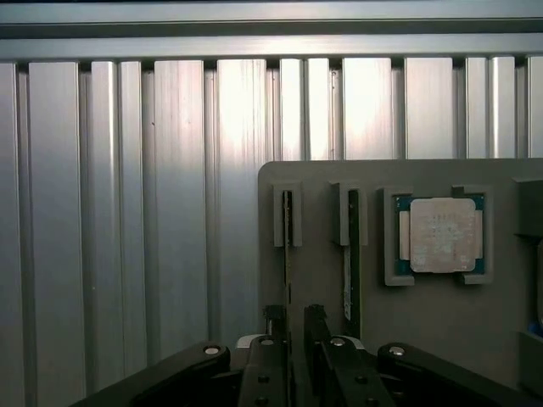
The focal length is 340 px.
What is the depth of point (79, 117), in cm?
21.2
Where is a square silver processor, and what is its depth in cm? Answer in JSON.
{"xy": [444, 225], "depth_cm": 19.0}
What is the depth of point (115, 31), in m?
0.211
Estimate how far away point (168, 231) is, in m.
0.211
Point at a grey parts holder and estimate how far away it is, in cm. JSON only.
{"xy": [467, 318], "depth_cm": 20.4}
